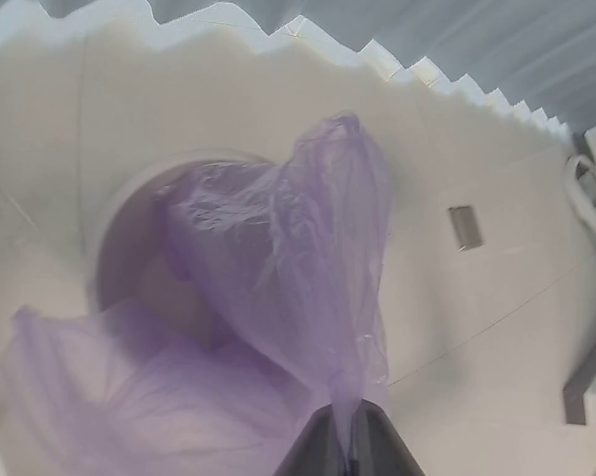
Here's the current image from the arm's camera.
The camera sees the spot at (x=296, y=68) at a depth of six hundred fifty-six millimetres.
The z-distance from the camera to the spot at (x=427, y=198) is seven hundred twenty-five millimetres.
In this image, the depth of the spot at (x=523, y=188) is roughly nine hundred seventy-one millimetres.
The distance between the lens and the spot at (x=493, y=29) is six hundred seventy-seven millimetres.
Seen from the camera, the spot at (x=568, y=69) lies at a depth of seven hundred ninety-four millimetres.
Taking depth into account, the spot at (x=517, y=322) and the spot at (x=296, y=68) are eight hundred eighty-nine millimetres apart.
The spot at (x=517, y=322) lies at roughly seven hundred sixty-nine millimetres from the camera.
